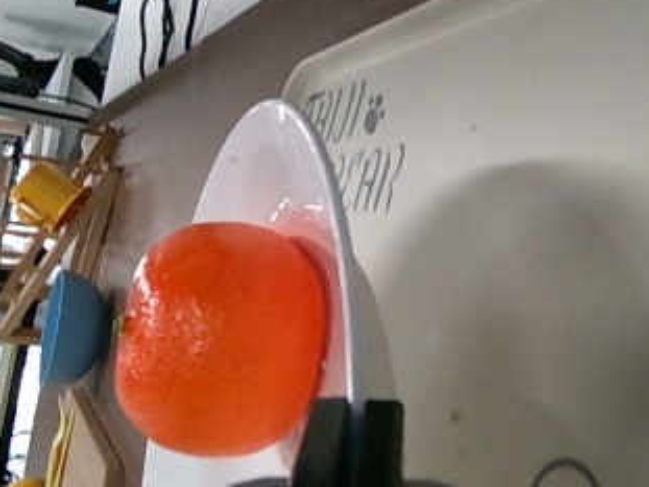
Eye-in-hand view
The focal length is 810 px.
Question: Camera-relative depth: does the wooden cutting board @ column 90, row 475 move closer or farther to get to the orange @ column 222, row 350? Format: JSON
Answer: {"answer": "closer"}

Question: In terms of the image's left and right, which way does the wooden cutting board @ column 90, row 475 go to reach the orange @ column 222, row 350? Format: JSON
Answer: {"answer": "right"}

Question: Relative to where the plate @ column 272, row 178 is, is the wooden cutting board @ column 90, row 475 farther from the lens or closer to it? Format: JSON
Answer: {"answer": "farther"}

Question: Compared with 2 centimeters, is the orange @ column 222, row 350 wider? Format: JSON
Answer: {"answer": true}

Question: Someone wants to drag the plate @ column 272, row 178 to the wooden cutting board @ column 90, row 475. Do they drag it right or left in the picture? Format: JSON
Answer: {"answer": "left"}

Question: To head to the wooden cutting board @ column 90, row 475, should the orange @ column 222, row 350 move down or up in the image? Format: JSON
Answer: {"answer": "down"}

